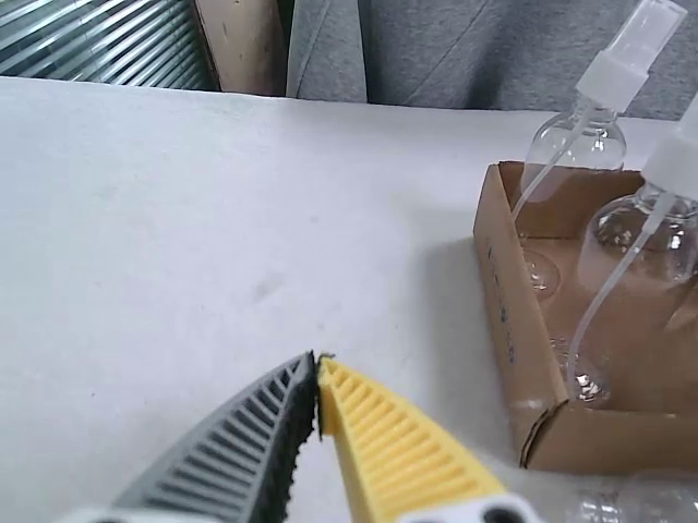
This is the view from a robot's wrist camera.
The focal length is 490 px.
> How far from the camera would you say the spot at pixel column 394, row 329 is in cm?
31.3 cm
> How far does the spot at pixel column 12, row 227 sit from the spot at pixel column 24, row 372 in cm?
14.7 cm
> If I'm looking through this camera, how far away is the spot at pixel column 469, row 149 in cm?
46.9 cm
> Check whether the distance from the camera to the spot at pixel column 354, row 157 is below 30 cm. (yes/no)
No
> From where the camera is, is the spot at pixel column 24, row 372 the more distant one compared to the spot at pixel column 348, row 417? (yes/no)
Yes
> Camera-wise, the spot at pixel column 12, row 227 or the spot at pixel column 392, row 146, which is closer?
The spot at pixel column 12, row 227
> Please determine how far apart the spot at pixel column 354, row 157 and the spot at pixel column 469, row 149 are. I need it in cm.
11.1 cm
